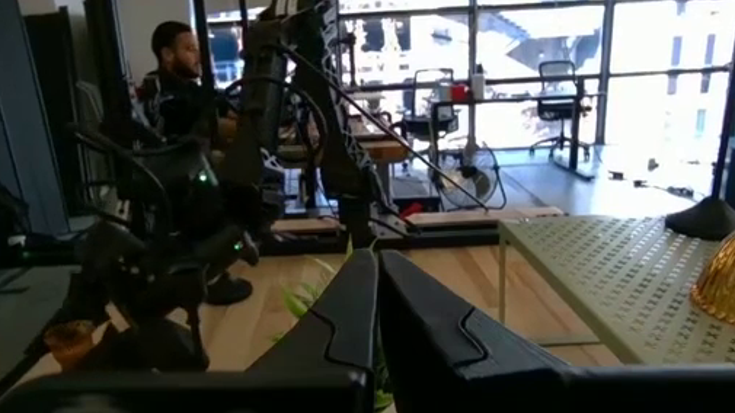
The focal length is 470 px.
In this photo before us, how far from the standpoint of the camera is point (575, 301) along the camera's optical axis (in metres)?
0.32

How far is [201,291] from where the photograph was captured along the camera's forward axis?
324 mm

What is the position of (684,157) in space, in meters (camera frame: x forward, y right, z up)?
(4.023, 2.600, 0.402)

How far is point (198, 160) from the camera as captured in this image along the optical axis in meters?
0.41

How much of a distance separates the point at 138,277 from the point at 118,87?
0.43m

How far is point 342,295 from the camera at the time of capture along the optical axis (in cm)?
8.1

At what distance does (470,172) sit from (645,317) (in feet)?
11.16

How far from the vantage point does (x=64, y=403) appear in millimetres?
33

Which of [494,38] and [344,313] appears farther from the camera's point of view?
[494,38]

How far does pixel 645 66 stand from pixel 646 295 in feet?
15.31

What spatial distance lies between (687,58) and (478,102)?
6.058 ft

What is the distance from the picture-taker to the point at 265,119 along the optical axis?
1.642 ft

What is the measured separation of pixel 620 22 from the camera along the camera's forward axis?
4.16 meters

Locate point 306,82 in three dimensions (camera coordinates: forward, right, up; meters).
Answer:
(0.621, -0.081, 0.164)

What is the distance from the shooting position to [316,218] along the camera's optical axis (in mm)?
913

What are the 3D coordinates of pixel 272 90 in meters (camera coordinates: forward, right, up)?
(0.513, -0.104, 0.126)

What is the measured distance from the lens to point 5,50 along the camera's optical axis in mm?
2673

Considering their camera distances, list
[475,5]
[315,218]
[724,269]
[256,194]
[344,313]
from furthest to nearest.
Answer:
[475,5], [315,218], [256,194], [724,269], [344,313]

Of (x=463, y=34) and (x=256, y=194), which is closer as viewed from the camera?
(x=256, y=194)

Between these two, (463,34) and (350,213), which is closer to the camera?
(350,213)

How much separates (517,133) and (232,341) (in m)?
4.06

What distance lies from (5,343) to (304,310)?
92.93 inches

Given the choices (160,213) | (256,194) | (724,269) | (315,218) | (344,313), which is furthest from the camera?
(315,218)
